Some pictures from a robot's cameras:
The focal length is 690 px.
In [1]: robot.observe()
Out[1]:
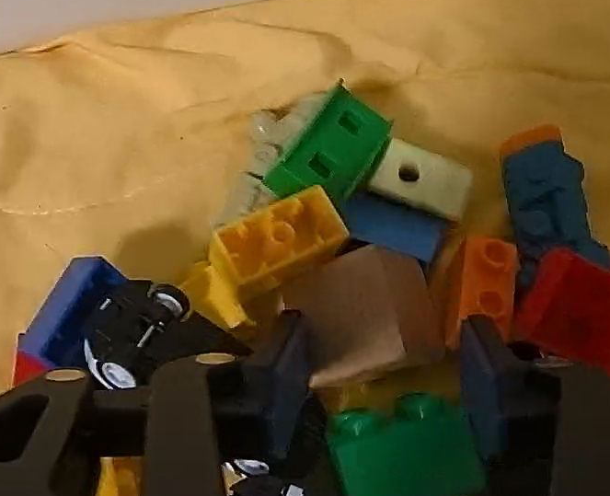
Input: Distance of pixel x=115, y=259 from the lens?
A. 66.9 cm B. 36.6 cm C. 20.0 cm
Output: C
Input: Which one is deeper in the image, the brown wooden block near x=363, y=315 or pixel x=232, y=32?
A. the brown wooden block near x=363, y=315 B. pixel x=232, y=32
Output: B
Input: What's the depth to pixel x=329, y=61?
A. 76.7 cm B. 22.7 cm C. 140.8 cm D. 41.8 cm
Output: B
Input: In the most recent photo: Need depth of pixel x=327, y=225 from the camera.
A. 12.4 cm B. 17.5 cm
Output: B
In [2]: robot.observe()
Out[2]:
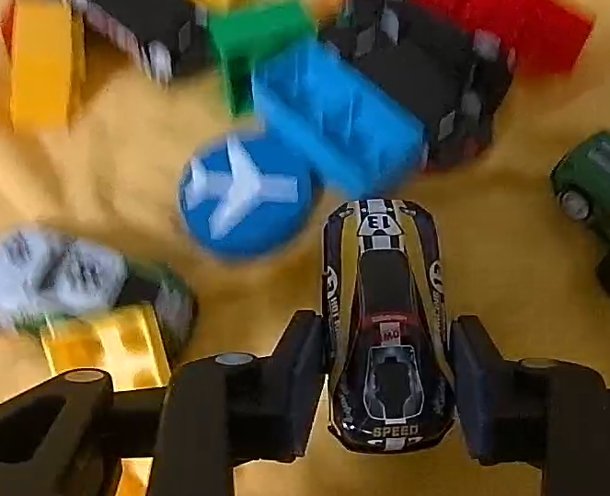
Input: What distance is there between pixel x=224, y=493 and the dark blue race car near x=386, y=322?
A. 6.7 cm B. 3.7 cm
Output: A
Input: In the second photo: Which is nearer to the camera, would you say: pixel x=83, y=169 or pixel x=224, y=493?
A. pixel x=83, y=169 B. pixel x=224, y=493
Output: B
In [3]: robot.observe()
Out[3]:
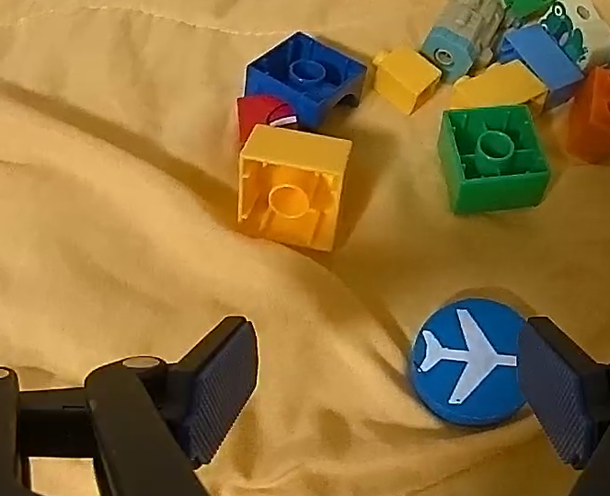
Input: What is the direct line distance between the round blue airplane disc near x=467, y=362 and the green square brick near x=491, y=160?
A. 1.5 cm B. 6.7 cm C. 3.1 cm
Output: B
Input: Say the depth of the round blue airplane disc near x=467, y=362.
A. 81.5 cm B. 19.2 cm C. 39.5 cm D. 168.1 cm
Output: B
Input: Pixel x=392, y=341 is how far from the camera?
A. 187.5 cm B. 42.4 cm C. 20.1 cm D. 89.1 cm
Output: C
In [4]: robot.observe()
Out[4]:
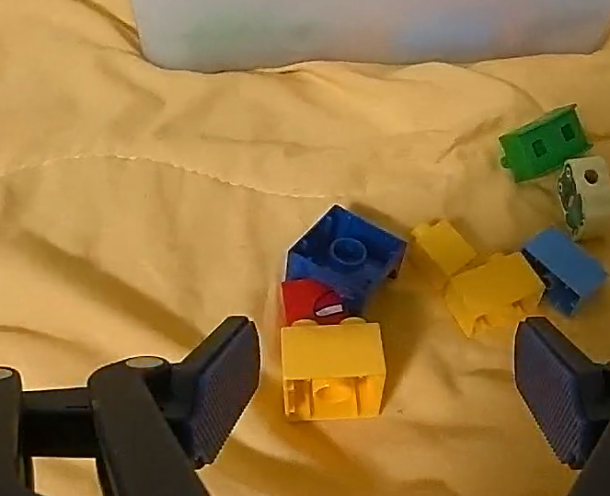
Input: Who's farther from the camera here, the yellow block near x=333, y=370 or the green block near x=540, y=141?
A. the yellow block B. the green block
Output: B
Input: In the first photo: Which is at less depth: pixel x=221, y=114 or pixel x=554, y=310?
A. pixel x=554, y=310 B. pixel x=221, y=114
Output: A
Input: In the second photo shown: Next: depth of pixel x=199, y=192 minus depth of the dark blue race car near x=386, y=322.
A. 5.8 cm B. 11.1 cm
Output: A
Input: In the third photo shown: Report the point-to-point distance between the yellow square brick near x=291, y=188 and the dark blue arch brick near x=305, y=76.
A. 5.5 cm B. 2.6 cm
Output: A
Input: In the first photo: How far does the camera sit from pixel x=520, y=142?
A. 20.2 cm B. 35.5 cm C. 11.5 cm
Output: A
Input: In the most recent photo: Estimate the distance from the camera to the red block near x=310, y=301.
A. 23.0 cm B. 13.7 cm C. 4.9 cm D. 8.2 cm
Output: A
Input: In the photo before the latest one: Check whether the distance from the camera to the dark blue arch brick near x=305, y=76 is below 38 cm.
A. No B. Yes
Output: B
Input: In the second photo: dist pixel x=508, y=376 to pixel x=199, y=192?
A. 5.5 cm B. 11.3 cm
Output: B
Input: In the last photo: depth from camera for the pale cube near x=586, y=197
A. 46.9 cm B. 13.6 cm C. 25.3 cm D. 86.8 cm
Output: C
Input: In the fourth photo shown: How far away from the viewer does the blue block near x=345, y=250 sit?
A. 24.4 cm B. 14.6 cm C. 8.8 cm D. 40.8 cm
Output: A
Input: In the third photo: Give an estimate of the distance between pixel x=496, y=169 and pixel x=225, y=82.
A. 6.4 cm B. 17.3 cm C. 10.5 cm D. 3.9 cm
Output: C
